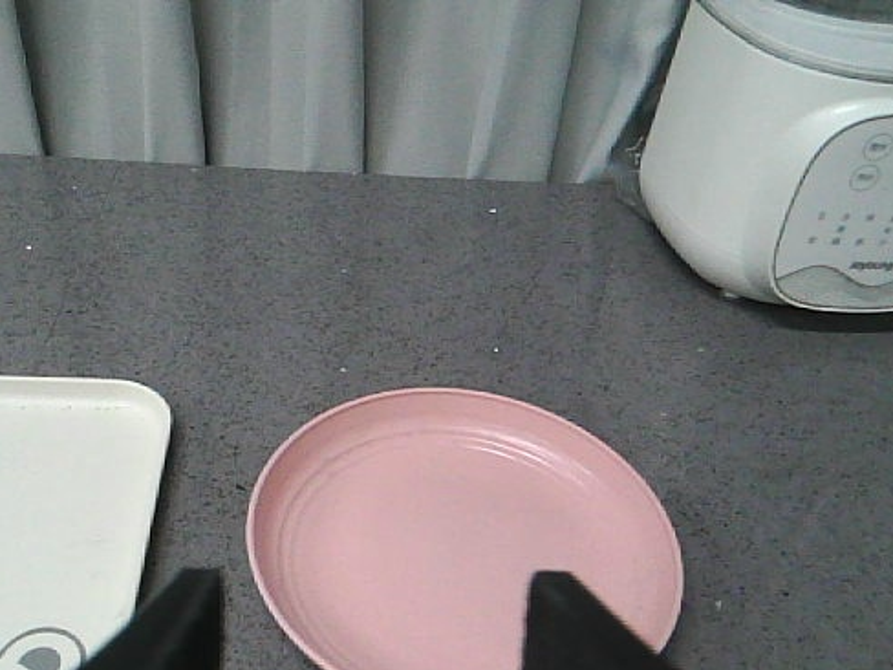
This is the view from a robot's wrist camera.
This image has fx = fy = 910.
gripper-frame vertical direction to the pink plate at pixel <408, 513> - Down.
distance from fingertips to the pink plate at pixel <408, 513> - 32.7 cm.
